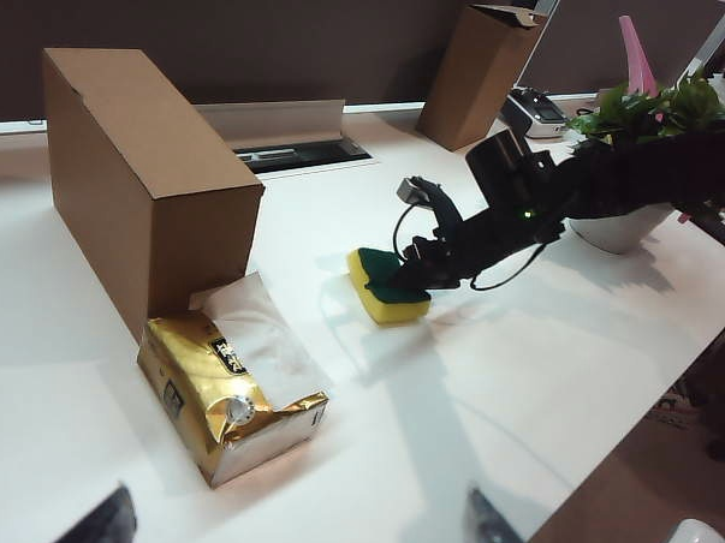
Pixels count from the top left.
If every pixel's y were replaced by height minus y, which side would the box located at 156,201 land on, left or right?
Left

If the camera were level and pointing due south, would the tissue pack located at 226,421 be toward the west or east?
East

